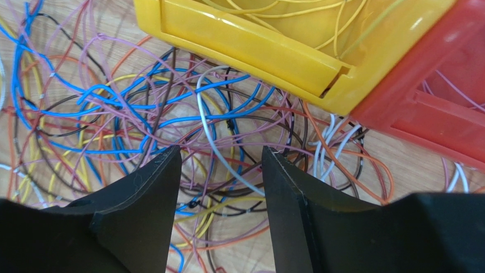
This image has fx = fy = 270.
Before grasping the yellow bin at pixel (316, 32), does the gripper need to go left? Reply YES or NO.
NO.
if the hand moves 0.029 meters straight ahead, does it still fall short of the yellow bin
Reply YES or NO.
YES.
